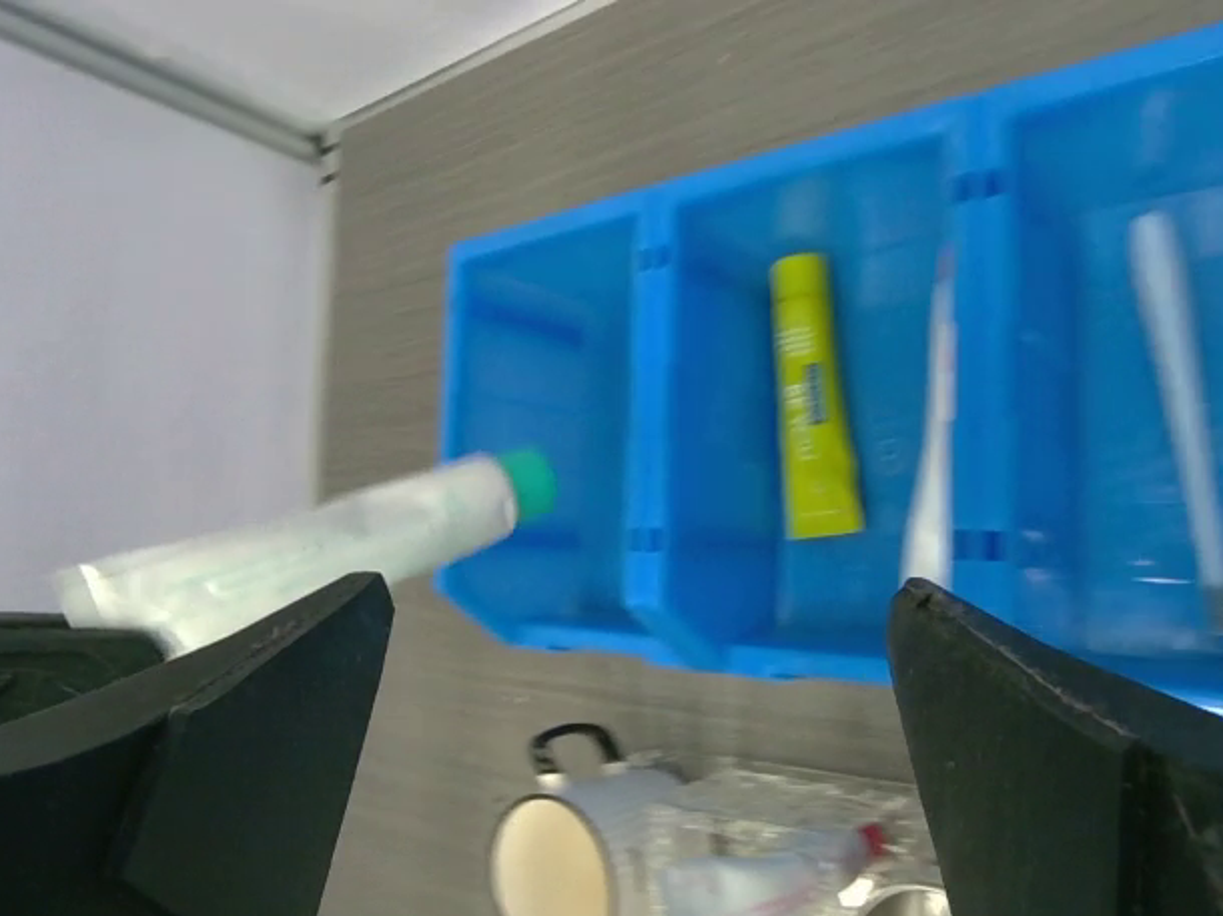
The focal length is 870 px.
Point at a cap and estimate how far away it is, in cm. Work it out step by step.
Location: (524, 466)
Endpoints: (520, 449), (542, 514)
Span in pixels = sqrt((542 - 520)**2 + (514 - 449)**2) = 69 px
Real span ~ 2.5 cm
Distance = focal length * real span / span in pixels = 870 * 2.5 / 69 = 31.5 cm
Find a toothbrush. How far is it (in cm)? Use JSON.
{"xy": [1155, 259], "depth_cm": 36.8}
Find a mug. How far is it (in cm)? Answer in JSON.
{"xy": [566, 856], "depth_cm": 43.6}
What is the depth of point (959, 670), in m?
0.117
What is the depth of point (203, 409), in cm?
77.6
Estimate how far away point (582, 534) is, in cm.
57.4
